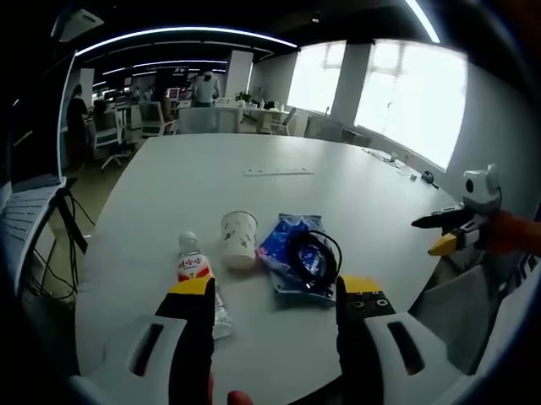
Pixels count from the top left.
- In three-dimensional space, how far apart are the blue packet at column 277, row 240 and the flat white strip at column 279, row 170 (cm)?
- Roughly 37.8 centimeters.
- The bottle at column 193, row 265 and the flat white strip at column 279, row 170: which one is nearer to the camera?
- The bottle.
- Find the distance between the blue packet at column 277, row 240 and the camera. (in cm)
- Roughly 32.7 centimeters.
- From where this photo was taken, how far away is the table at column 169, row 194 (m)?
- Roughly 0.411 meters.
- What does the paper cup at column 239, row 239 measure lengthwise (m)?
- Roughly 0.096 meters.
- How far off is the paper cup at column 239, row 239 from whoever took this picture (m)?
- Roughly 0.258 meters.
